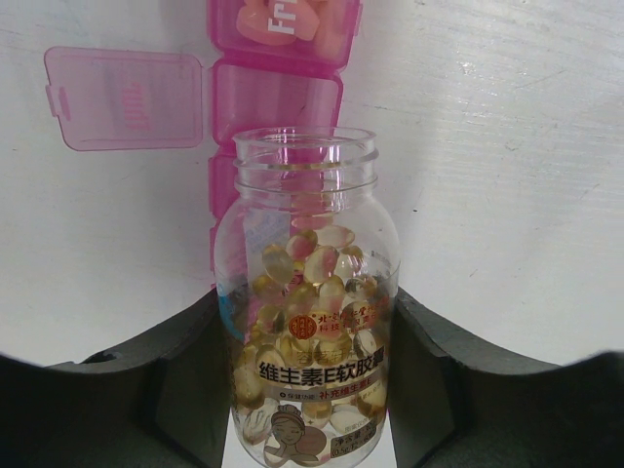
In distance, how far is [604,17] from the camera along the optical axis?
0.119 m

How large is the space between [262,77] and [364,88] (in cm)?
3.8

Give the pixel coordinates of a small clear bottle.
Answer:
(306, 200)

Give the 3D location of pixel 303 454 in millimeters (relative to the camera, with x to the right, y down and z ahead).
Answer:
(-3, 55, 98)

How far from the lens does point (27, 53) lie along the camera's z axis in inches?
5.04

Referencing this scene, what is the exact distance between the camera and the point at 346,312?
90 mm

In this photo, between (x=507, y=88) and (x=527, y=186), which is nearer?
(x=507, y=88)

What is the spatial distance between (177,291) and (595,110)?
0.635ft

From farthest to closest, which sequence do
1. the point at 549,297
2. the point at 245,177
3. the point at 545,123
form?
1. the point at 549,297
2. the point at 545,123
3. the point at 245,177

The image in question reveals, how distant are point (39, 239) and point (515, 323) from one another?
241 millimetres

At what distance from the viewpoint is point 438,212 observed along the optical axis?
16.3cm

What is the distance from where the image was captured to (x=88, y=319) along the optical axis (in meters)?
0.208

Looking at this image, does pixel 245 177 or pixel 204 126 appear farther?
pixel 204 126

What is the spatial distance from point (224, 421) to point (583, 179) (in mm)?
162

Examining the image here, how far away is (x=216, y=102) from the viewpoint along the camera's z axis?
4.70 inches

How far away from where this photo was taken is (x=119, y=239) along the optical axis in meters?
0.175

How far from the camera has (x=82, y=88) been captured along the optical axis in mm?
107

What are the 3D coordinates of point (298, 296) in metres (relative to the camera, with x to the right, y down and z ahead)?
(-0.004, 0.013, 0.089)
